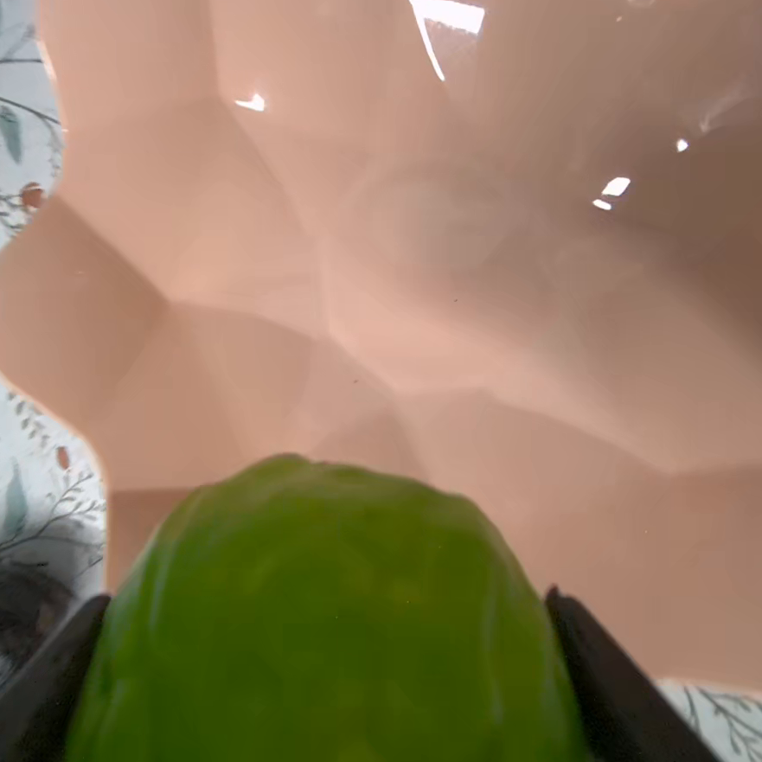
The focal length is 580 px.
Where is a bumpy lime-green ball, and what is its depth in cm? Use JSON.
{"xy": [328, 677], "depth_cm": 6.2}
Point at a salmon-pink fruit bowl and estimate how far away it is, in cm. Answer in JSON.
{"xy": [524, 206], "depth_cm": 19.4}
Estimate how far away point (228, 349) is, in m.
0.20
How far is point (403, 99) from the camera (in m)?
0.20
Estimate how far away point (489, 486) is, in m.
0.19
